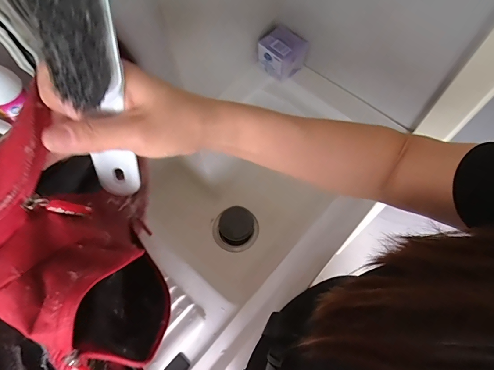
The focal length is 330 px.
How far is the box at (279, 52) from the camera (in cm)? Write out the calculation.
Opposite edges: (259, 38), (301, 67)
Physical span ≈ 10.4 cm
Span in pixels = √((301 − 259)² + (67 − 38)²) = 51 px
Depth = focal length × physical span / span in pixels = 330 × 10.4 / 51 = 67.3 cm
